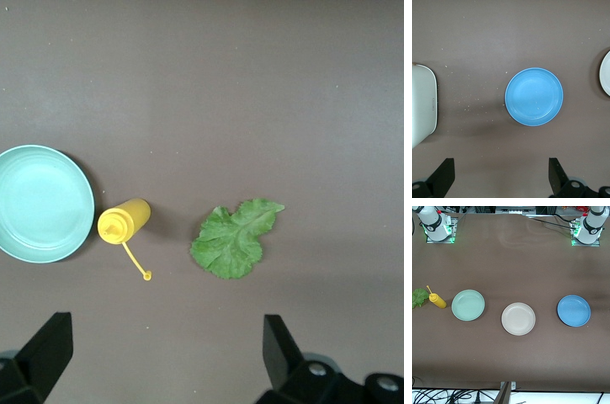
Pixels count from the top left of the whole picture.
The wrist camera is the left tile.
My fingers vs the green lettuce leaf near (234,240): how far apart, left to right? Tell me briefly.
8.4 centimeters right.
Along the approach axis only, how far from the fingertips to the green lettuce leaf near (234,240)? Tell me briefly.
37.8 centimeters ahead.
